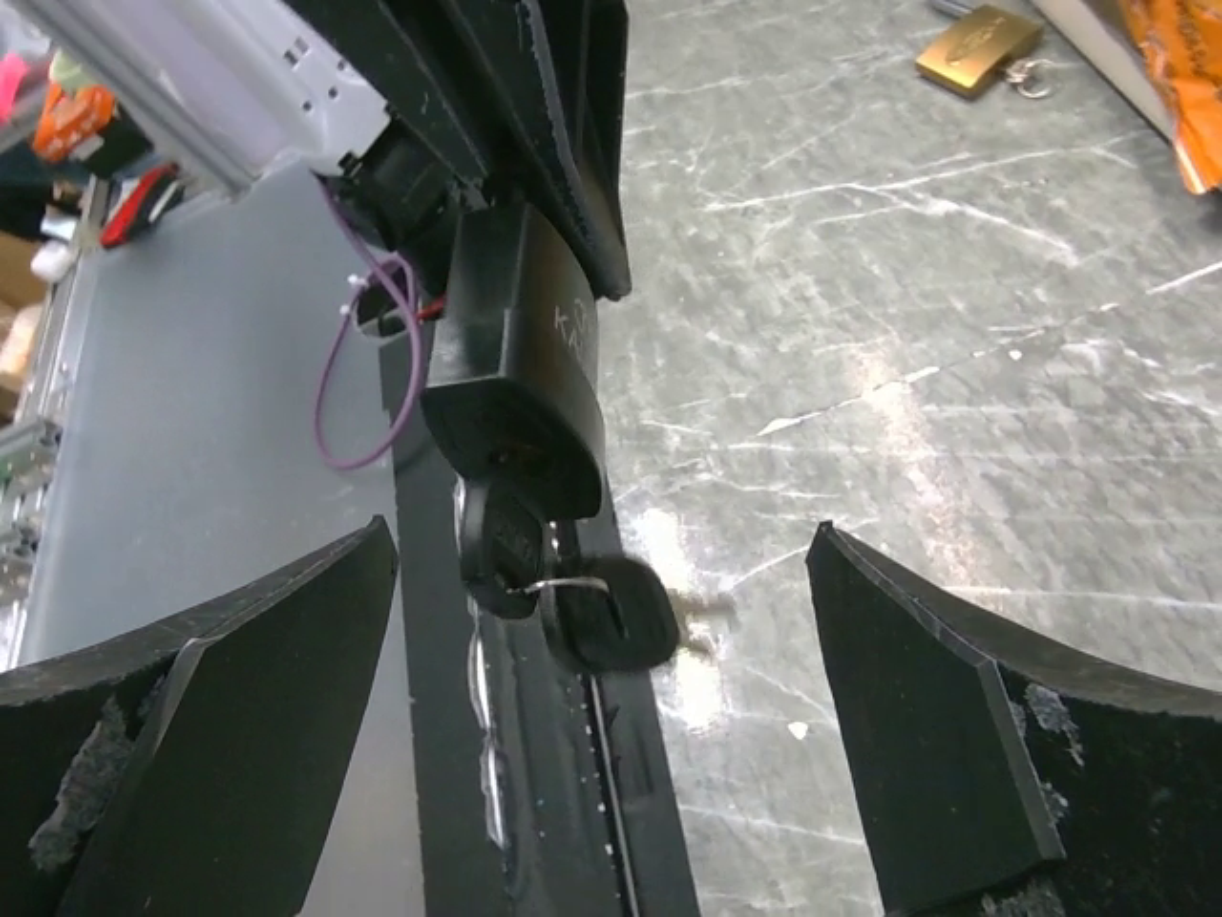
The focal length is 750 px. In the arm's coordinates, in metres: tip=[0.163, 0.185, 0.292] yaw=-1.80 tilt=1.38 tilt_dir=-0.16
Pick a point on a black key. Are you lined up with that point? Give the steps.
Black key: at (499, 530)
Where the gripper would land if lowered vertically: (605, 553)
Offset right in the image ~ -0.011 m
Offset up in the image ~ -0.002 m
Image right, in the arm's axes = (cos(yaw), sin(yaw)) = (cos(-1.80), sin(-1.80)) = (-0.227, -0.974)
Image up, in the arm's axes = (-sin(yaw), cos(yaw)) = (0.974, -0.227)
Move = offset right * image right + offset up * image up = -0.011 * (-0.227, -0.974) + (-0.002) * (0.974, -0.227) = (0.001, 0.011) m
New position = tip + move = (0.163, 0.185) + (0.001, 0.011) = (0.164, 0.196) m
Length of the move = sqrt(0.001**2 + 0.011**2) = 0.011 m
Lined up (within 0.02 m)? 0.011 < 0.02, so yes
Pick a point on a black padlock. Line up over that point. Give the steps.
Black padlock: at (510, 402)
Where the gripper would land if lowered vertically: (605, 553)
Offset right in the image ~ -0.004 m
Offset up in the image ~ 0.017 m
Image right, in the arm's axes = (cos(yaw), sin(yaw)) = (cos(-1.80), sin(-1.80)) = (-0.227, -0.974)
Image up, in the arm's axes = (-sin(yaw), cos(yaw)) = (0.974, -0.227)
Move = offset right * image right + offset up * image up = -0.004 * (-0.227, -0.974) + 0.017 * (0.974, -0.227) = (0.017, 0.000) m
New position = tip + move = (0.163, 0.185) + (0.017, 0.000) = (0.180, 0.185) m
Length of the move = sqrt(0.017**2 + 0.000**2) = 0.017 m
Lined up before the move (within 0.02 m)? 0.017 < 0.02, so yes
